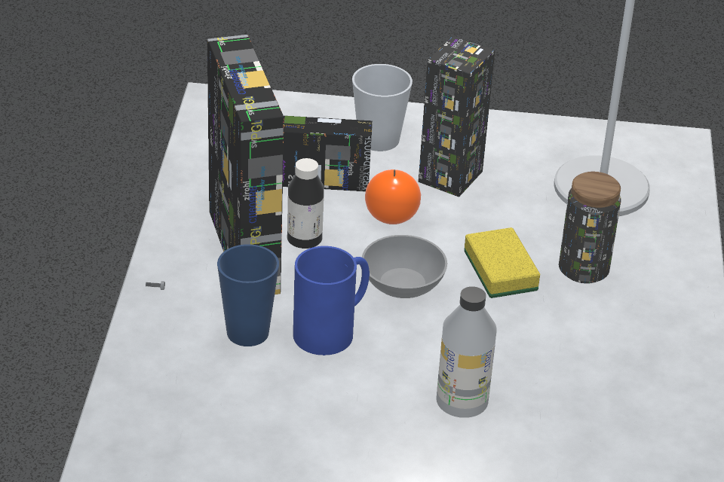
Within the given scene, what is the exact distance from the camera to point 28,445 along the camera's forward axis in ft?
10.374

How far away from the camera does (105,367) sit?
223.1cm

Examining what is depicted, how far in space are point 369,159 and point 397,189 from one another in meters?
0.088

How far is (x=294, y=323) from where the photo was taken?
7.446 feet

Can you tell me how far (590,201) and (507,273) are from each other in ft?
0.484

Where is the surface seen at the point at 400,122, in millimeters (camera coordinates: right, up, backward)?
(55, 171, -2601)

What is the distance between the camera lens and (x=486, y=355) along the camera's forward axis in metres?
2.135

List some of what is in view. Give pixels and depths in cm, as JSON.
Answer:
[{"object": "bottle", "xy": [466, 356], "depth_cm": 212.6}, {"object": "cup", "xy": [382, 102], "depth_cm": 255.5}]

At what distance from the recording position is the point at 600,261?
93.51 inches

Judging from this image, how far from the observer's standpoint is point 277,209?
2.269 metres

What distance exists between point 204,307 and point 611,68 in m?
2.104

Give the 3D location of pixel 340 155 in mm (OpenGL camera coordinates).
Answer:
(-30, 119, -2506)

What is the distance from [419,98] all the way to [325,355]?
6.189ft

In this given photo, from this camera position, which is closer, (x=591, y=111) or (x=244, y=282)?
(x=244, y=282)

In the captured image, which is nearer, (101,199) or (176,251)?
(176,251)

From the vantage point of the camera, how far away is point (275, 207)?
226.7cm

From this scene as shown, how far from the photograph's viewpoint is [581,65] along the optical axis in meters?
4.225

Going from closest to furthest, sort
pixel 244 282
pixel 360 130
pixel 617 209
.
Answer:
1. pixel 244 282
2. pixel 617 209
3. pixel 360 130
